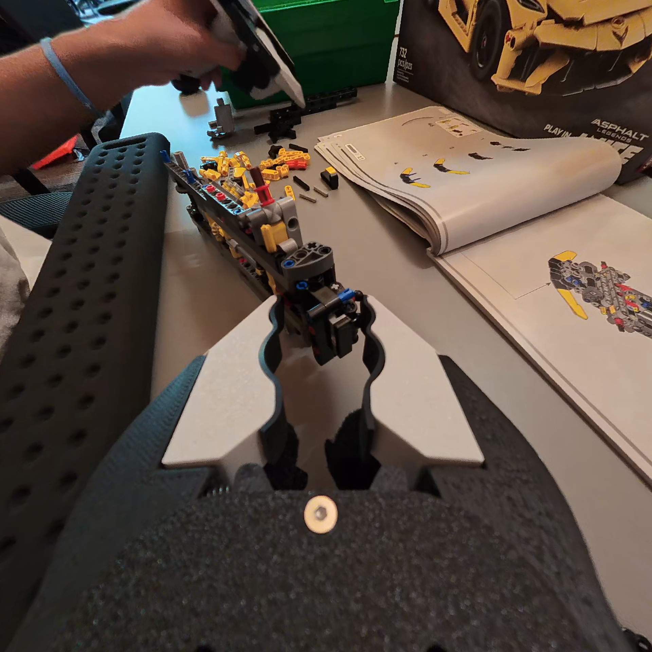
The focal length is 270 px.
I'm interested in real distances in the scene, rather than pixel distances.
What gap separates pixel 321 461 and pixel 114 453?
0.117 metres

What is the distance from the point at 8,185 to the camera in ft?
5.756

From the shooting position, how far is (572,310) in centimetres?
20.0

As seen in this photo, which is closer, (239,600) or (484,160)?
(239,600)

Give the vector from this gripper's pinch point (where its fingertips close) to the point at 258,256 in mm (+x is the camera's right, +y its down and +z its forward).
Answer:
(-36, -22, -5)

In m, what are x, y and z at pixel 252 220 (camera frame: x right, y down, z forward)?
(-0.035, -0.050, 0.129)

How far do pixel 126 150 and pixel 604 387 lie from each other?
20.66 inches

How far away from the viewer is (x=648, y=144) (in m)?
0.250

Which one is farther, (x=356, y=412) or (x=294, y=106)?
(x=294, y=106)

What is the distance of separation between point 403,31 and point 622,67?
30.8 centimetres

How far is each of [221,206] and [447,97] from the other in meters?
0.424

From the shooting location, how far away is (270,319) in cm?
11.3

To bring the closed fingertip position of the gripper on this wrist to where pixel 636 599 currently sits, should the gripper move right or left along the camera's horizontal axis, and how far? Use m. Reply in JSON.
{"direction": "right", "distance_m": 0.138}

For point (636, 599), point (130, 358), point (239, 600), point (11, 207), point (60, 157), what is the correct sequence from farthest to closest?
point (60, 157) > point (11, 207) > point (130, 358) > point (636, 599) > point (239, 600)

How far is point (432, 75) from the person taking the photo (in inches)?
15.78

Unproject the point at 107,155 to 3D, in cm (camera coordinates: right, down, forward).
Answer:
(-27.2, -21.2, 34.0)

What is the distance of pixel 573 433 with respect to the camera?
159 millimetres

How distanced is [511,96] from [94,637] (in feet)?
1.628

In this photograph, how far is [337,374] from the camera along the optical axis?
0.189 metres

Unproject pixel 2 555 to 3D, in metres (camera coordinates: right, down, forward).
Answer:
(-0.151, 0.107, 0.127)

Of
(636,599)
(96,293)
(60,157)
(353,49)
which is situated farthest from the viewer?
(60,157)

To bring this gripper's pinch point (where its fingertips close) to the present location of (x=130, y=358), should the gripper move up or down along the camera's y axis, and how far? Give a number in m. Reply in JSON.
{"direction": "down", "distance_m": 0.037}

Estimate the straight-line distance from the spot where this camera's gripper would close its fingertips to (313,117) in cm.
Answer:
39.9

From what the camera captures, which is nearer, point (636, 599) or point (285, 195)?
point (636, 599)

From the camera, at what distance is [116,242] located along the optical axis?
0.248 metres

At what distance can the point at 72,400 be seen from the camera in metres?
0.168

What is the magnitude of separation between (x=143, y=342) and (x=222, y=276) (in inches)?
3.33
